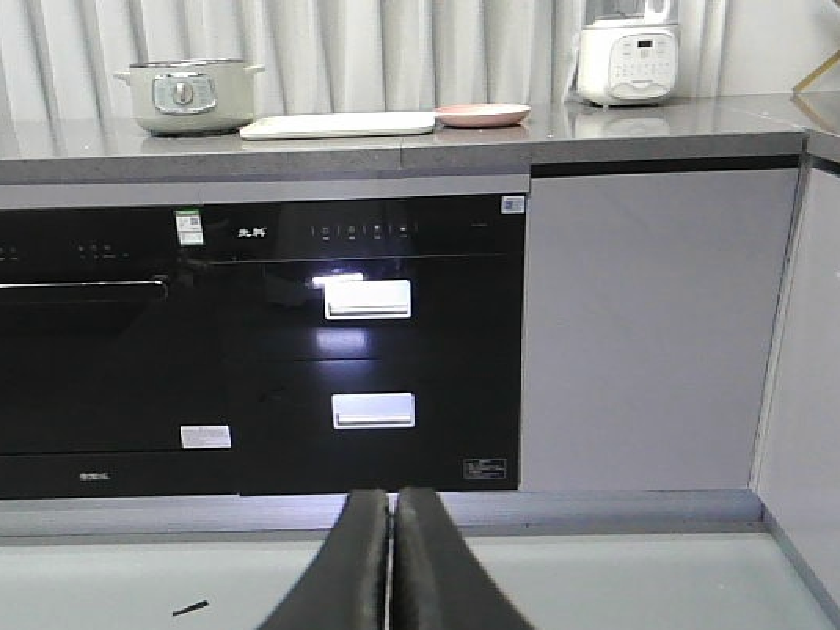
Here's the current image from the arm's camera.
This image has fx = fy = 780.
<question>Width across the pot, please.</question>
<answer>About 0.14 m.</answer>
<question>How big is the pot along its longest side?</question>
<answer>Roughly 0.23 m.</answer>
